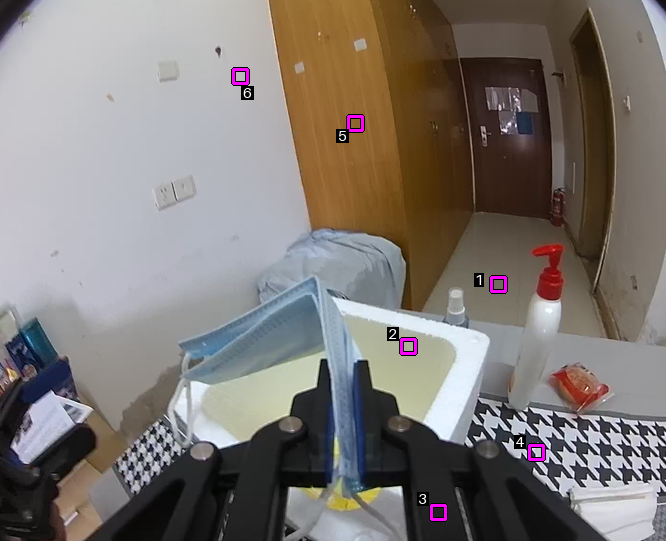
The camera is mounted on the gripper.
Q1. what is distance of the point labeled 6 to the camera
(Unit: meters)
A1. 1.119m, roughly.

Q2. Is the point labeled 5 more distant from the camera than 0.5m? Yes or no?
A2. Yes

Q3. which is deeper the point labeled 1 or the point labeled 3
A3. The point labeled 1 sits farther back.

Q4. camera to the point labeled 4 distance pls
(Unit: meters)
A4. Depth: 0.211m.

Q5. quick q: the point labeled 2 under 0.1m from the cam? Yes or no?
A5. No

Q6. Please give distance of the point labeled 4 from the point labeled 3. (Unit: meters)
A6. Close to 0.300m.

